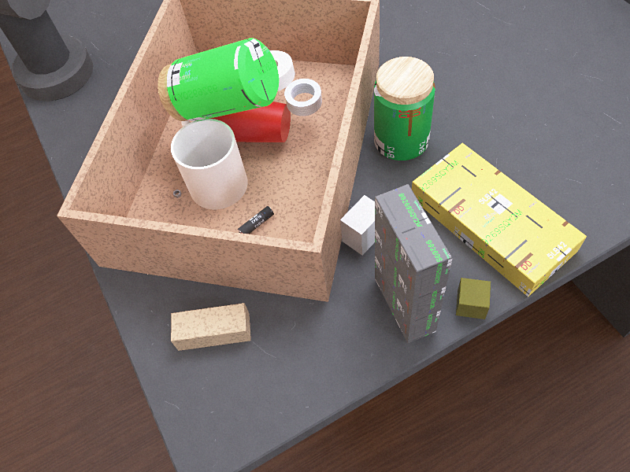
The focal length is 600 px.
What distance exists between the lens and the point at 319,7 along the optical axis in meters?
0.837

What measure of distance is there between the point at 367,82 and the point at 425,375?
79.3 centimetres

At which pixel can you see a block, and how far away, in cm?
(359, 226), 71.3 cm

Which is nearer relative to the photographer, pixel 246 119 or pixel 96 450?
pixel 246 119

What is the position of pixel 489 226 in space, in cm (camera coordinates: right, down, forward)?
(20.6, -1.2, 71.4)

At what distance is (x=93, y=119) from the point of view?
2.984ft

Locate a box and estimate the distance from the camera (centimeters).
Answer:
[409, 262], 54.5 centimeters

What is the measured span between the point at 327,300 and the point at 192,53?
0.475m

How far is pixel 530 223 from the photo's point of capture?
711 mm

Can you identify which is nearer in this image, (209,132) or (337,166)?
(337,166)

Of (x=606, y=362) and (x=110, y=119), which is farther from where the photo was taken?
(x=606, y=362)

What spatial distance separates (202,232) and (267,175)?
20.2cm

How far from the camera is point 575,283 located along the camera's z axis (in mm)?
1454

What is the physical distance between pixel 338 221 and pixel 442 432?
2.561ft

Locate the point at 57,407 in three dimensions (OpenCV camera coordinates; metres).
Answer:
(-0.599, 0.401, 1.410)

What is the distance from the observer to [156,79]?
2.750 feet

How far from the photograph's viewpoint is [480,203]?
73.1cm

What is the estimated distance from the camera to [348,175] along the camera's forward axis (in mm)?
748

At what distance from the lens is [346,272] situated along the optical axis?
0.740 metres
